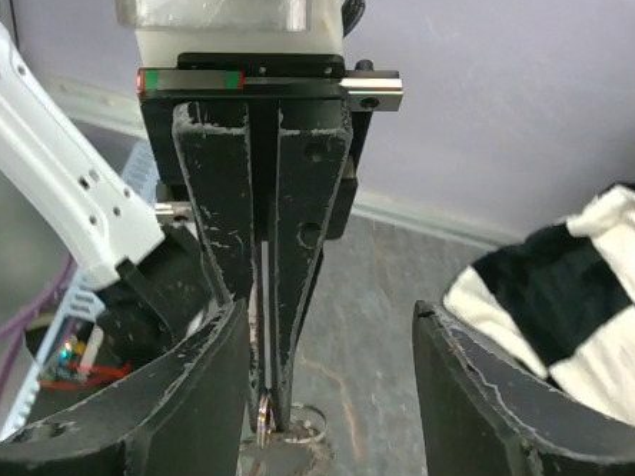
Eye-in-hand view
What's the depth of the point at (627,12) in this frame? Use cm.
Around 59.1 cm.
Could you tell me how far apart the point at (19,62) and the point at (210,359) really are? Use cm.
Around 40.7 cm.
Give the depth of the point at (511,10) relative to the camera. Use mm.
Around 608 mm.
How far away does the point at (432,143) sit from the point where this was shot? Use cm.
Around 74.5 cm.
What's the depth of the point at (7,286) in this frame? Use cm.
Around 57.3 cm.
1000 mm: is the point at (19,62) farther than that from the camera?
No.
